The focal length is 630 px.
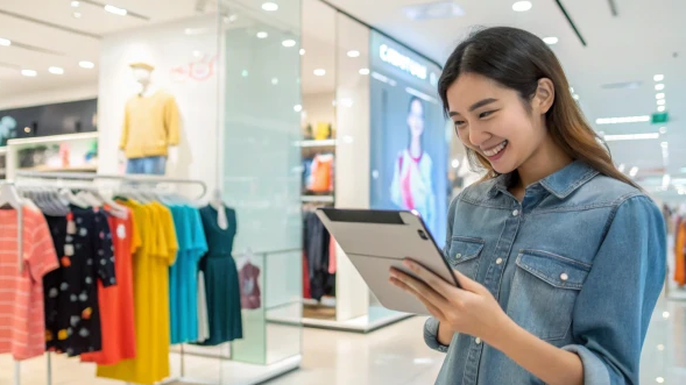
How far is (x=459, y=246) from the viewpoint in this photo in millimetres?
1205

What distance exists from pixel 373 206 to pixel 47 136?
481cm

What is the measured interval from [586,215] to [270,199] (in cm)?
415

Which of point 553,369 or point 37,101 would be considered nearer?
point 553,369

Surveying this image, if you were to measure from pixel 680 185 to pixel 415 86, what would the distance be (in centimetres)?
1529

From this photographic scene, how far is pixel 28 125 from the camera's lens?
29.1 feet

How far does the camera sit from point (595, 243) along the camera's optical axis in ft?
3.32

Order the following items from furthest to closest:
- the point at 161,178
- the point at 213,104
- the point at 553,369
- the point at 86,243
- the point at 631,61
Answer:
the point at 631,61 → the point at 213,104 → the point at 161,178 → the point at 86,243 → the point at 553,369

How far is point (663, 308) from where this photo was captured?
8.46 m

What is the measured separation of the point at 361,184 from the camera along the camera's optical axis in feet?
22.5

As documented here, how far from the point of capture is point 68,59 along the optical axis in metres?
7.62

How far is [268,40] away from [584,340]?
4.40 meters

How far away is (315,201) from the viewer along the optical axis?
785 centimetres

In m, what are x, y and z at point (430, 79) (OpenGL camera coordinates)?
(1.15, 1.49, -8.32)

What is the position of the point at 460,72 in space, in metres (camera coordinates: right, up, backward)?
(0.21, 0.21, -1.12)

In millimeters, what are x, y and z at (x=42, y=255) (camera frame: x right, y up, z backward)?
(-1536, -321, -3193)

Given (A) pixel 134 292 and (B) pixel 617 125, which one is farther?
(B) pixel 617 125

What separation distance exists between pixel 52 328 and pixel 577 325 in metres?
2.98

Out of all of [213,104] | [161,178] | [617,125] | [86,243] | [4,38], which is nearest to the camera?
[86,243]

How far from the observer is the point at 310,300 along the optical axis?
743 centimetres

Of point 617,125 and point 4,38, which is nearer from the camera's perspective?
point 4,38

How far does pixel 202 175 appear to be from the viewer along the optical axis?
568 cm

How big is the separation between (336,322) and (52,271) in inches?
157
